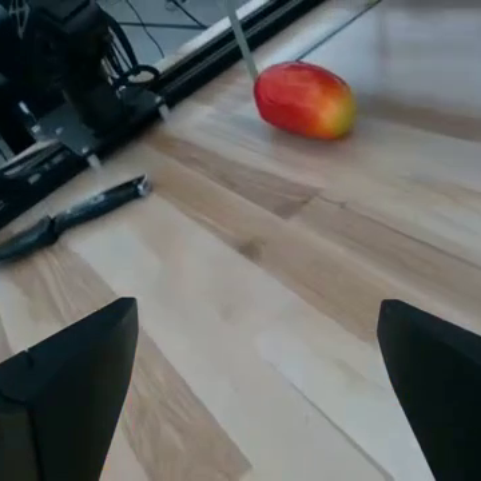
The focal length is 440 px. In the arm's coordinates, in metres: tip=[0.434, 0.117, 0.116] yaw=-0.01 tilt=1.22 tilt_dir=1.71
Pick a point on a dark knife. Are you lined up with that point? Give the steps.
Dark knife: at (40, 235)
Where the gripper would land if lowered straight down: below the picture
Offset right in the picture ≈ -0.242 m
Offset up in the picture ≈ 0.247 m
Picture right, in the arm's axes = (cos(yaw), sin(yaw)) = (cos(-0.01), sin(-0.01)) = (1.000, -0.010)
Picture up, in the arm's axes = (-sin(yaw), cos(yaw)) = (0.010, 1.000)
Move = offset right × picture right + offset up × picture up = -0.242 × (1.000, -0.010) + 0.247 × (0.010, 1.000) = (-0.240, 0.249) m
New position = tip + move = (0.434, 0.117) + (-0.240, 0.249) = (0.194, 0.366) m
Distance to move = √((-0.240)² + 0.249²) = 0.346 m
Lined up (within 0.02 m)? 0.346 ≥ 0.02, so no
